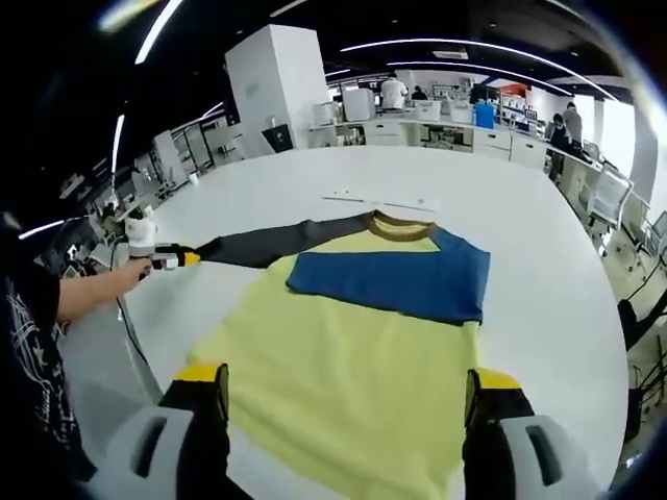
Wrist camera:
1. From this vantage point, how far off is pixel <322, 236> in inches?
16.7
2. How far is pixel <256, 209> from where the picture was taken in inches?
23.8
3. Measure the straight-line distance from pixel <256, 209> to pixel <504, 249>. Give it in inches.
25.1
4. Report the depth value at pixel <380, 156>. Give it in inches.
32.0
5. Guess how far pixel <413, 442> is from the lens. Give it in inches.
6.0
